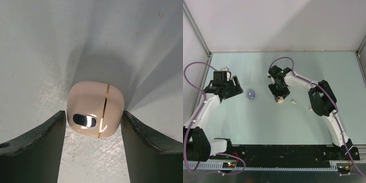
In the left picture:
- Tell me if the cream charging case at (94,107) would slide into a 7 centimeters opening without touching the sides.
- Yes.
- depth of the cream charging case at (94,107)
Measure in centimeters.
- Approximately 12.4 centimeters.
